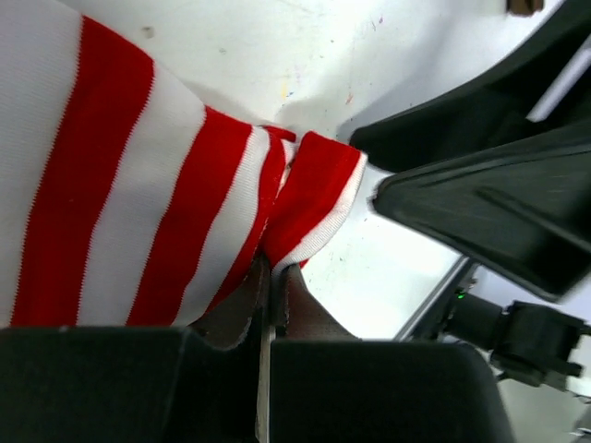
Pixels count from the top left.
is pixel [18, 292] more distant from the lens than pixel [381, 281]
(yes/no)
No.
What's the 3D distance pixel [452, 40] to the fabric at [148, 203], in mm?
238
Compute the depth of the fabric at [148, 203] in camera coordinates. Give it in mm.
108
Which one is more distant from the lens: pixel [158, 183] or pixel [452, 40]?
pixel [452, 40]
